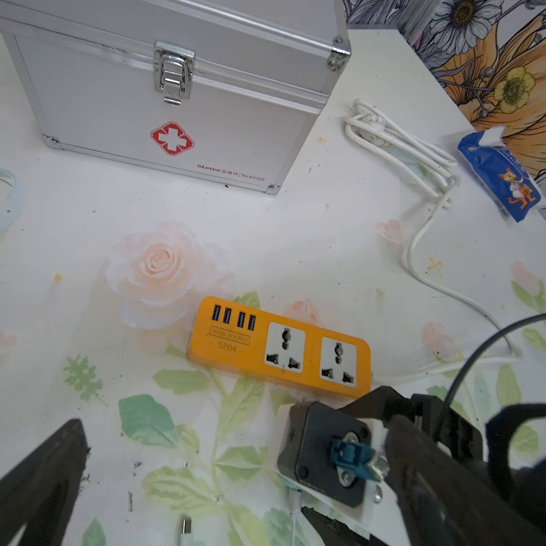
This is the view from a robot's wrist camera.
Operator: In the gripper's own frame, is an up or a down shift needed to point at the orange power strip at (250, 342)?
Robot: down
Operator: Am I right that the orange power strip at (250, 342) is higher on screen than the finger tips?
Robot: yes
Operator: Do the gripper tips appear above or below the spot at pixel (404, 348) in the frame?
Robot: below
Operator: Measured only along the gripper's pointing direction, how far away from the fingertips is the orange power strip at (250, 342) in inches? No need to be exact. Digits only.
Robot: 5
